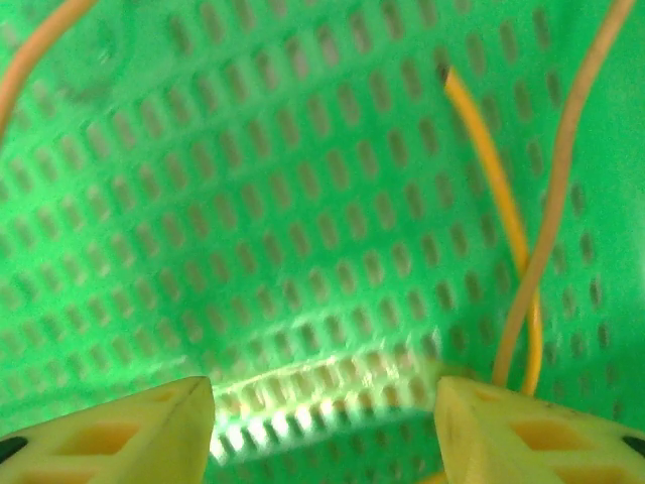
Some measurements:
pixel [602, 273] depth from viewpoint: 0.088 metres.
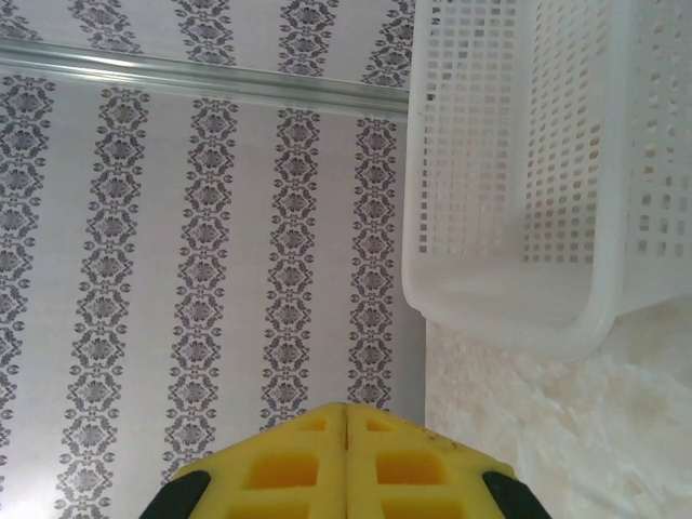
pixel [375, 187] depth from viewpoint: 0.717 metres.
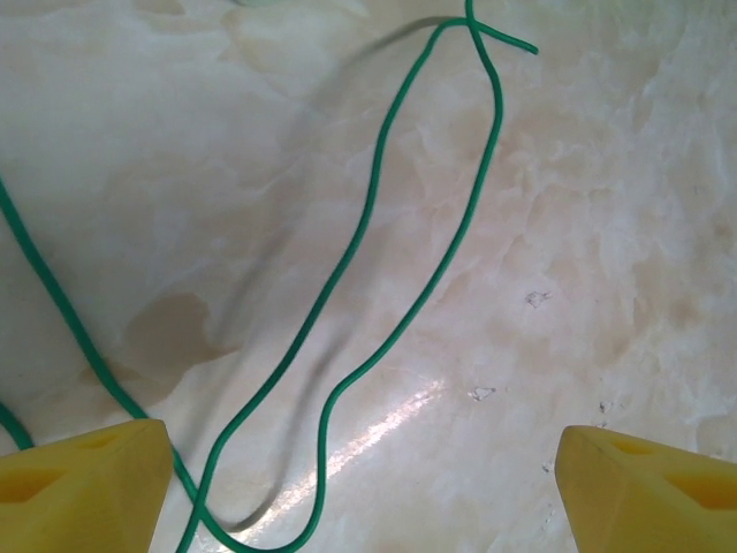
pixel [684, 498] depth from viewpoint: 0.063 metres.
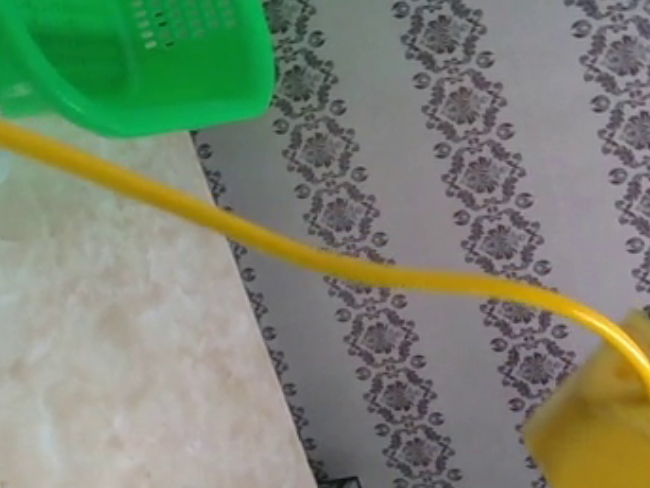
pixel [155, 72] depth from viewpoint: 0.545 metres.
